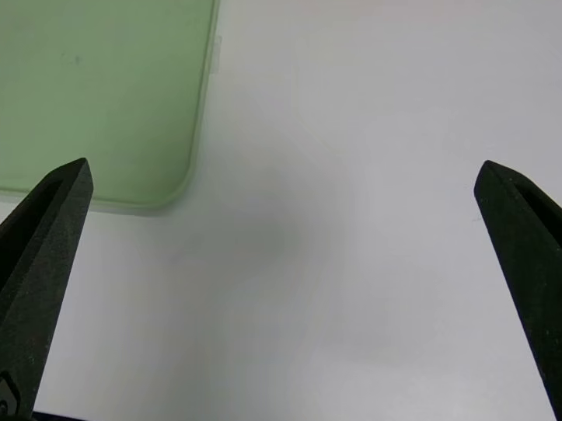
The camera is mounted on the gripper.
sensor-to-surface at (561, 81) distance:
35.6 cm.
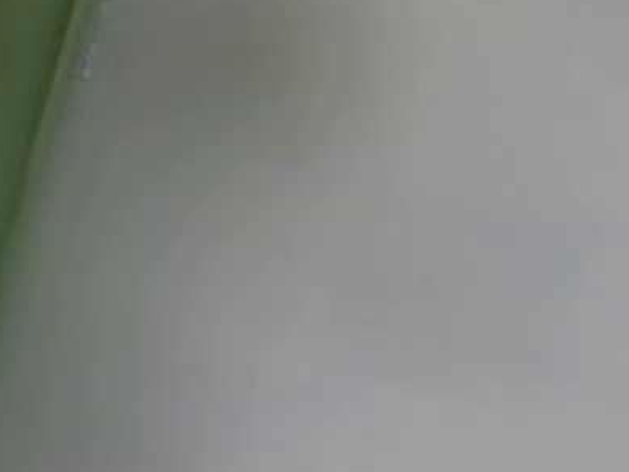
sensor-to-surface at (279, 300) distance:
29.6 cm.
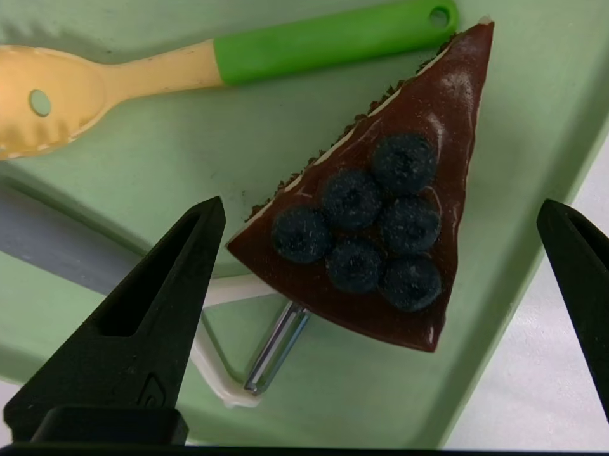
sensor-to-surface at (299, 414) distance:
18.9 cm.
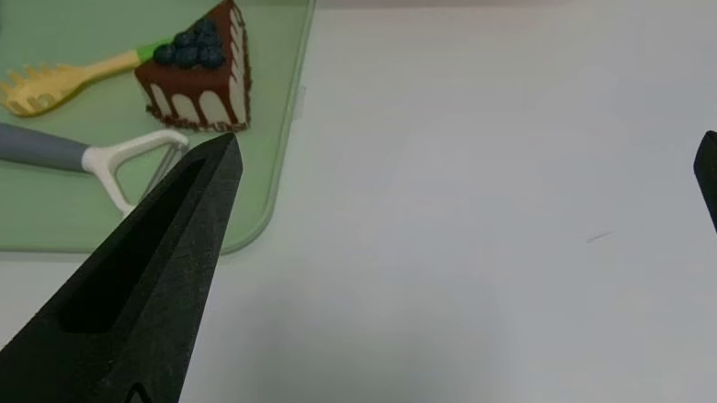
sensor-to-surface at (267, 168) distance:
39.6 cm.
